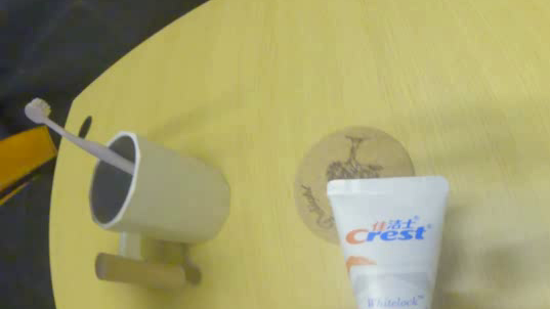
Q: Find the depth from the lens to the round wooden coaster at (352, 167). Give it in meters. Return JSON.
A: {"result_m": 0.235}
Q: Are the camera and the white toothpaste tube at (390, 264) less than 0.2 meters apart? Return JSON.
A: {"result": true}
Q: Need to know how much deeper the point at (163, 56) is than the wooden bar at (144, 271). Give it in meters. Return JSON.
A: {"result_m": 0.269}
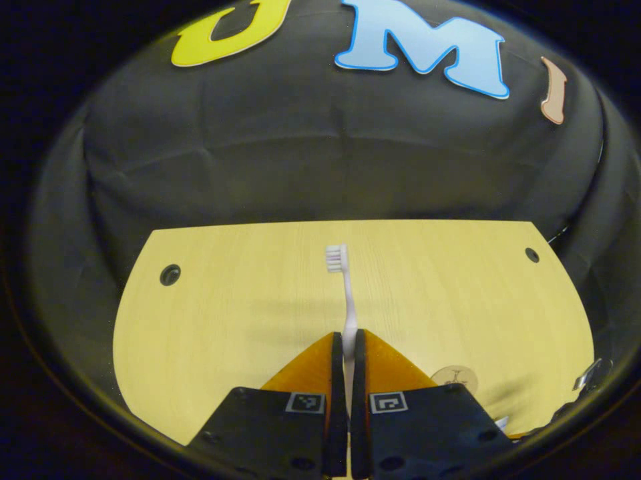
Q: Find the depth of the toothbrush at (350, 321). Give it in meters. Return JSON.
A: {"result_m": 0.151}
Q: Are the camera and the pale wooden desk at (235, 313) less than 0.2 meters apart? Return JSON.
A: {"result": false}
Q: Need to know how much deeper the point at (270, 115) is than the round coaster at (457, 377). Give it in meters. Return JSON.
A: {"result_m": 0.138}
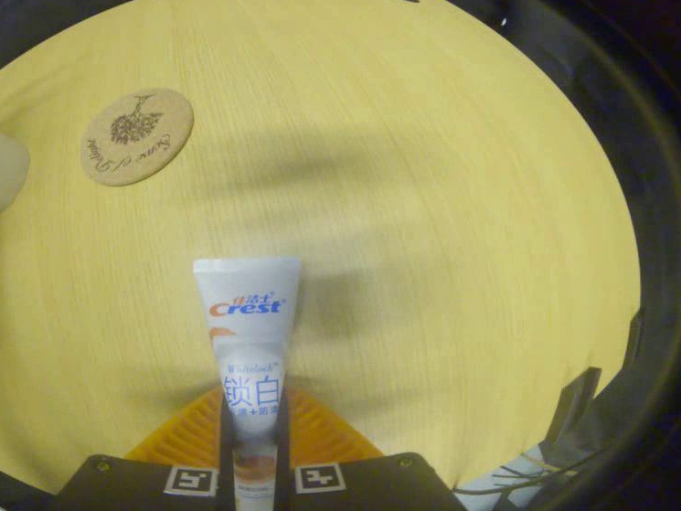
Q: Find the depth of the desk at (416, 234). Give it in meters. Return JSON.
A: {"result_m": 0.172}
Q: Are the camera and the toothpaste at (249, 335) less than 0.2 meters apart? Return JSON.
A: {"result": true}
